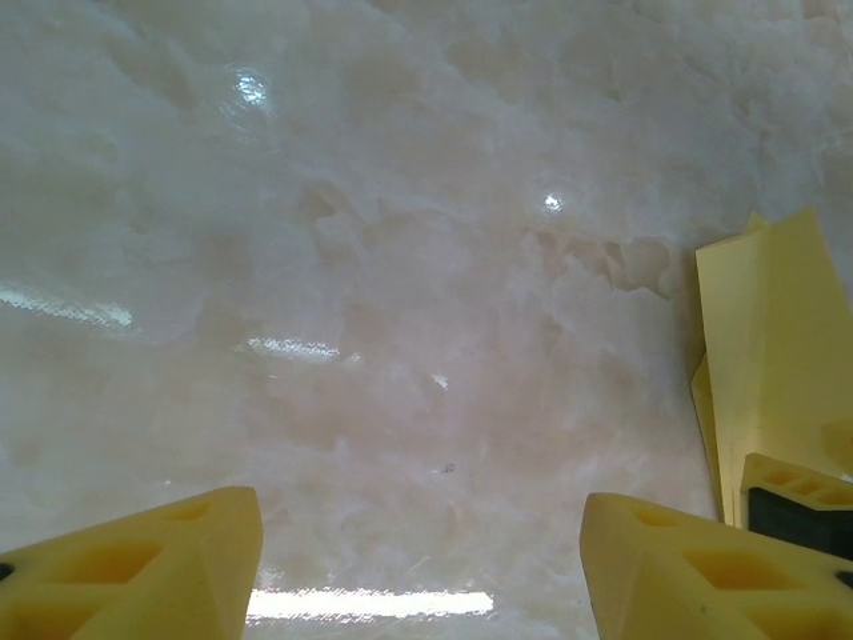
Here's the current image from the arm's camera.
Which way, and how far, should the hand shift sideways to be centered on the paper at (775, 376)? -> right by 0.173 m
Please estimate how far the paper at (775, 376) lies ahead of the gripper tips along its pointing axis. -> 0.149 m
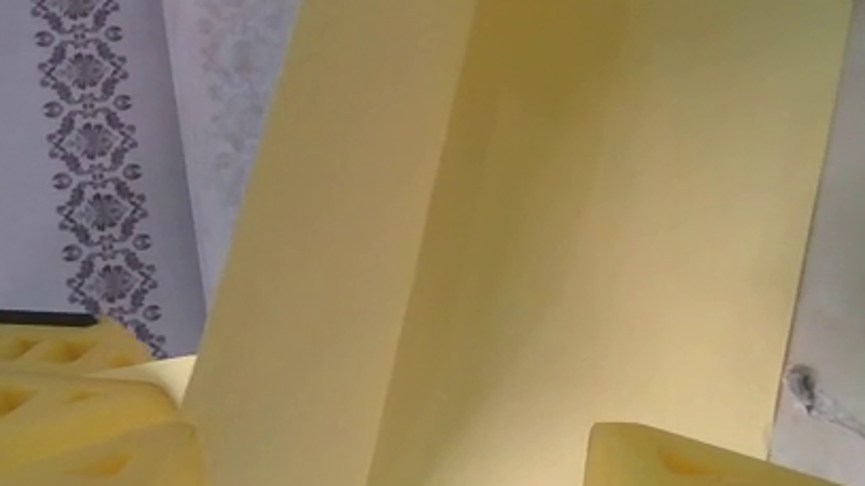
Which way, and how far, should the hand shift sideways to be centered on the yellow sheet at (534, 238)? -> right by 0.027 m
Please estimate how far the yellow sheet at (534, 238) lies ahead of the gripper tips along its pointing axis. -> 0.070 m
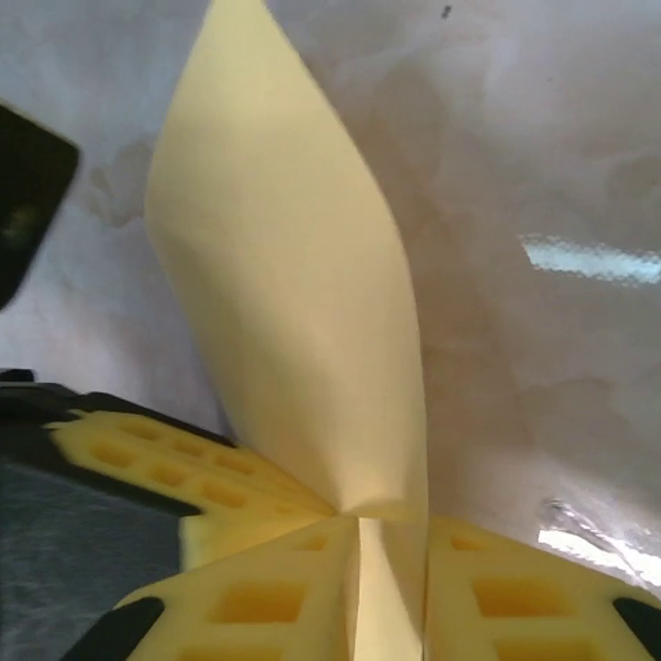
Which way, and how far, should the hand shift sideways to be centered on the paper at (271, 227)? -> left by 0.028 m
Please estimate how far the paper at (271, 227) lies ahead of the gripper tips along its pointing axis. -> 0.061 m
